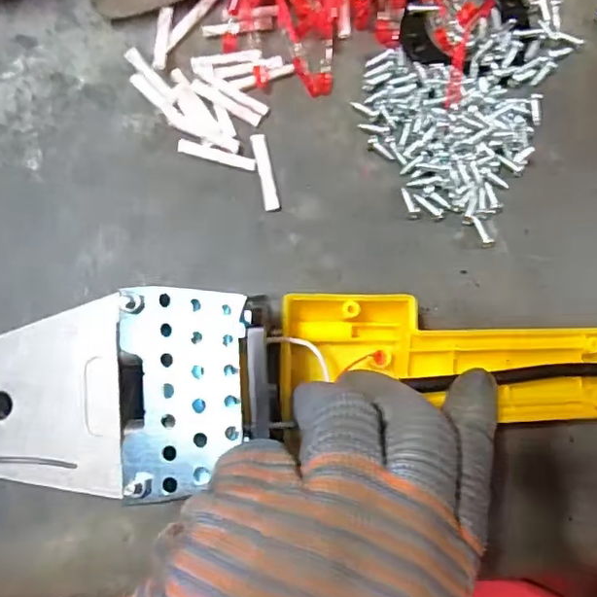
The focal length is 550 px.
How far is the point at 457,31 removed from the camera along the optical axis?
0.237 m

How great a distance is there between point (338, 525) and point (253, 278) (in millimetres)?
117

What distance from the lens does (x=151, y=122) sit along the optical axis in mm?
231

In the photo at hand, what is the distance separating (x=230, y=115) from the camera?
0.230m

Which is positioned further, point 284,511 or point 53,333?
point 53,333

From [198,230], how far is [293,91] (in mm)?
72

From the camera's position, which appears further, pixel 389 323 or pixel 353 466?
pixel 389 323

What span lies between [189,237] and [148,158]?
0.121ft

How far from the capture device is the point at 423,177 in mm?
229

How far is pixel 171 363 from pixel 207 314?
0.066ft

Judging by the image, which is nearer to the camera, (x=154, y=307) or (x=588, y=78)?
(x=154, y=307)

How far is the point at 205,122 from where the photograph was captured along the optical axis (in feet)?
0.754

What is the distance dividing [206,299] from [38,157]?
0.100 meters

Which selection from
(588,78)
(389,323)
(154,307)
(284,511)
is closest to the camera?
(284,511)

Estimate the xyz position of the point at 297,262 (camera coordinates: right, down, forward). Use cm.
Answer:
(0.0, -1.5, 22.7)

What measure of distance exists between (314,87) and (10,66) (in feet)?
0.409

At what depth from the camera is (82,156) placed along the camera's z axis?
0.752 ft

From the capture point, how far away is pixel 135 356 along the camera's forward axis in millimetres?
191

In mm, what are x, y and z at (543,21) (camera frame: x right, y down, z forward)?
(111, -125, 242)

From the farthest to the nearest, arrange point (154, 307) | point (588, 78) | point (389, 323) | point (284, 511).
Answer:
point (588, 78)
point (389, 323)
point (154, 307)
point (284, 511)

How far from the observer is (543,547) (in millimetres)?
215

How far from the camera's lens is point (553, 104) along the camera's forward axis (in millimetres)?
237

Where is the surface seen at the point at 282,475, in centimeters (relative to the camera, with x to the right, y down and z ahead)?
(-0.4, 4.4, 14.0)
